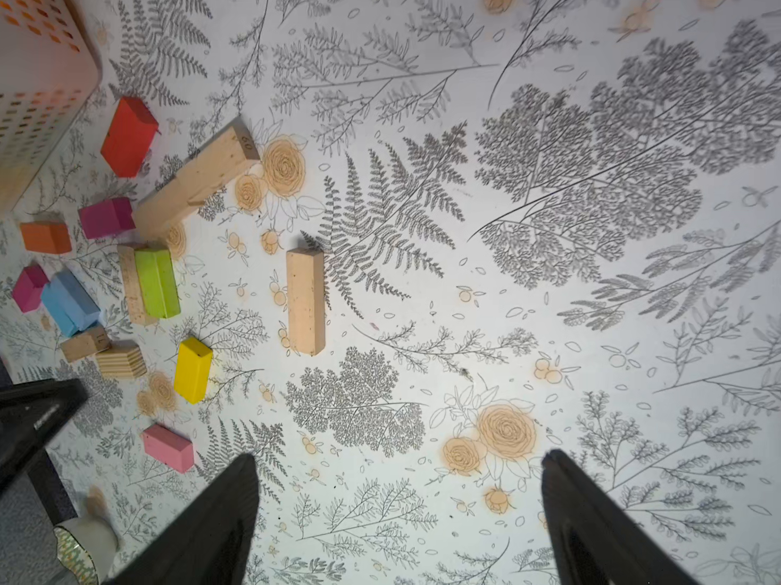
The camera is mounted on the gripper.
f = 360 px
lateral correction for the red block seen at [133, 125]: left
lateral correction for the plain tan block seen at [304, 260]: left
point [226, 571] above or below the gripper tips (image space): below
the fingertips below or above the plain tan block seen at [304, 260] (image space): below
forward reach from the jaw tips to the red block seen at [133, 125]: 0.25 m
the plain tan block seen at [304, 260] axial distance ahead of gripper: 0.18 m
